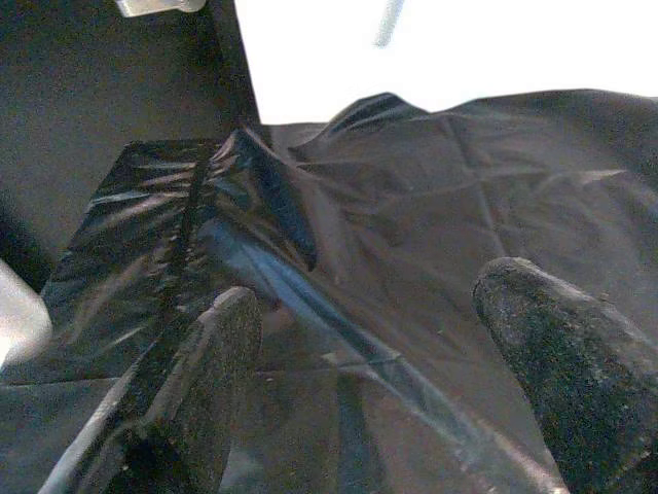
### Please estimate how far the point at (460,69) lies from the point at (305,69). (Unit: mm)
200 millimeters

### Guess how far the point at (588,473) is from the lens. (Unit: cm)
6.6 centimeters

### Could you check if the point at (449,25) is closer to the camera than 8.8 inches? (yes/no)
no

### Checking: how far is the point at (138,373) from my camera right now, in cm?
6.6 centimeters

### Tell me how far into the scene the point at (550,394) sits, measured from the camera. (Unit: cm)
7.7 centimeters

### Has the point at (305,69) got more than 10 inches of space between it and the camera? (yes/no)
yes

